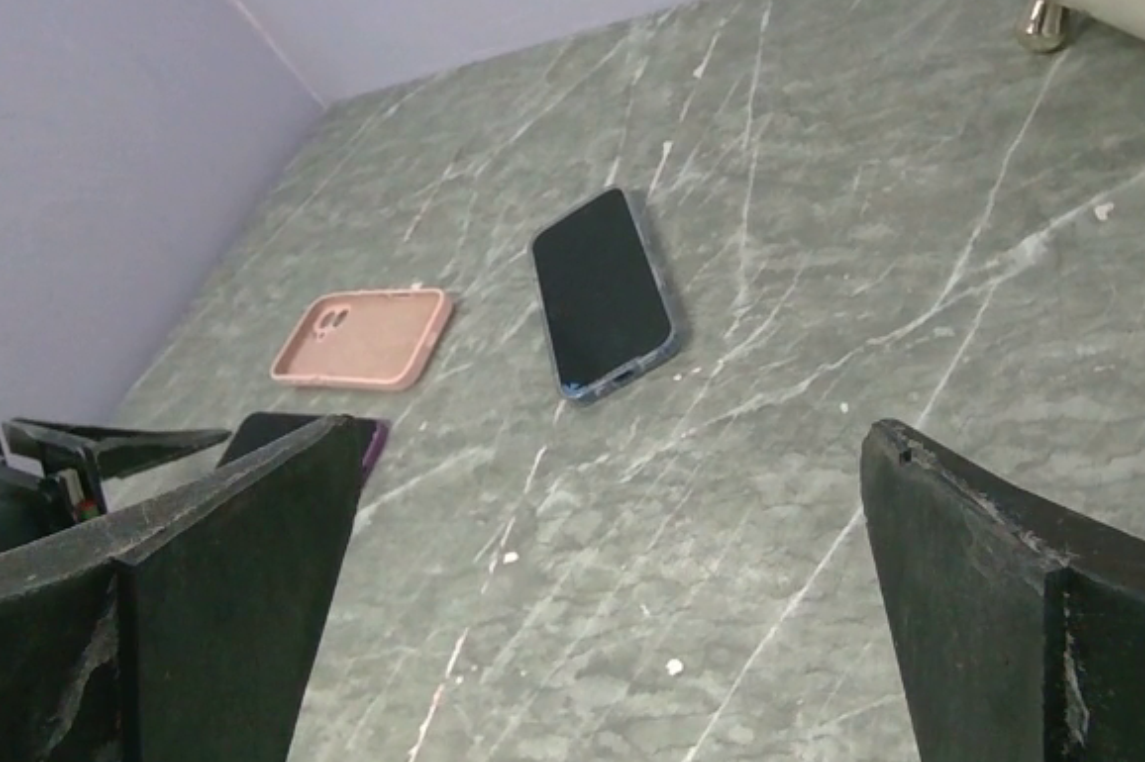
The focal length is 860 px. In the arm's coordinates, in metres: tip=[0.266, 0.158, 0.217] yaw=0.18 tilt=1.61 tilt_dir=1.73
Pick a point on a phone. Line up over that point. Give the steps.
Phone: pixel (613, 341)
Where the gripper would land: (939, 760)
Gap right in the image ≈ -0.121 m
Gap up in the image ≈ 0.222 m
Image right, in the arm's axes = (cos(yaw), sin(yaw)) = (cos(0.18), sin(0.18)) = (0.984, 0.179)
Image up, in the arm's axes = (-sin(yaw), cos(yaw)) = (-0.179, 0.984)
Move = gap right × image right + gap up × image up = -0.121 × (0.984, 0.179) + 0.222 × (-0.179, 0.984) = (-0.159, 0.197) m
Goal = tip + move = (0.266, 0.158) + (-0.159, 0.197) = (0.107, 0.355) m
Length of the move = √((-0.159)² + 0.197²) = 0.253 m
Lined up already (within 0.02 m)? 0.253 ≥ 0.02, so no
